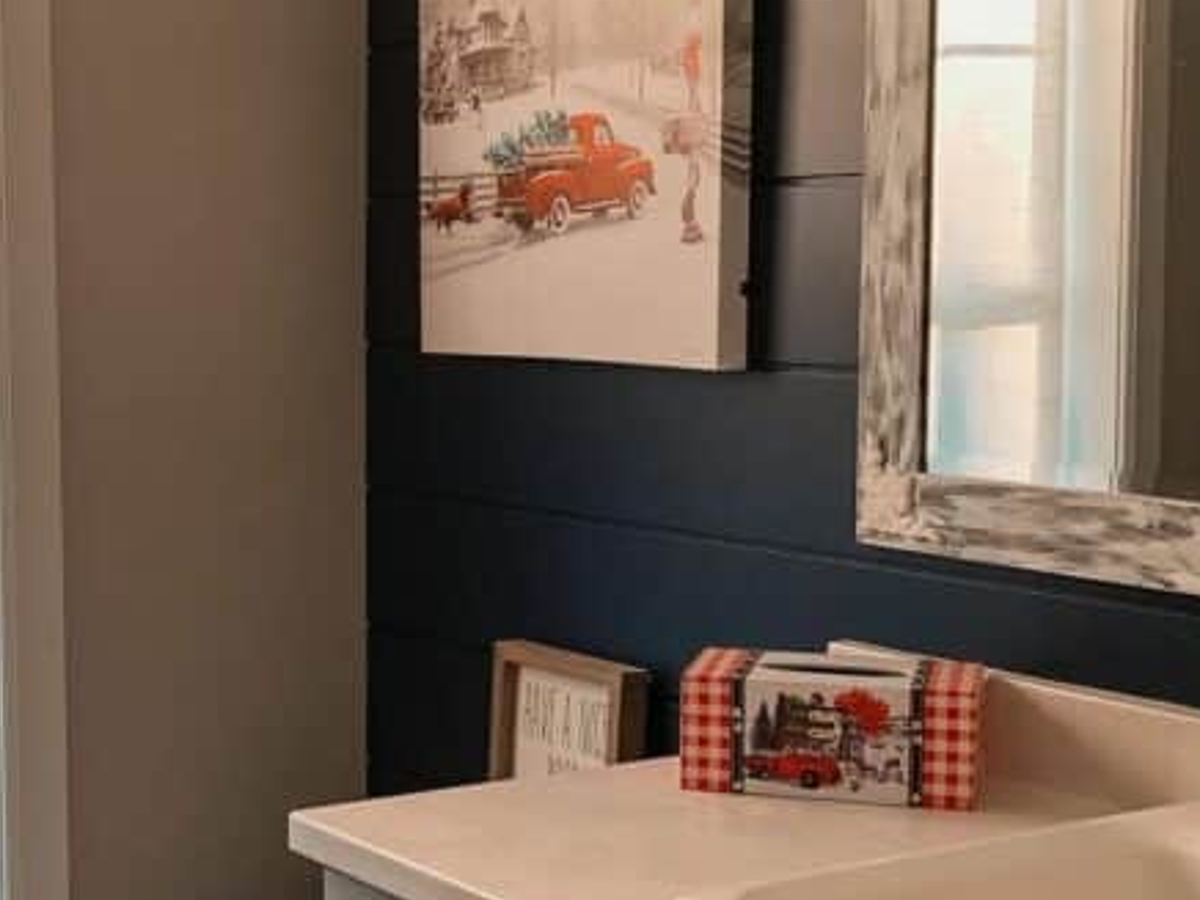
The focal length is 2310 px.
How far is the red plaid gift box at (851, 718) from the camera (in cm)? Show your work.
Edge pixels: (679, 712), (983, 735)
Physical size ≈ 26.8 cm
Apparent size = √((983 - 679)² + (735 - 712)²) = 305 px
Depth = focal length · physical size / apparent size = 2310 · 26.8 / 305 = 203.0 cm
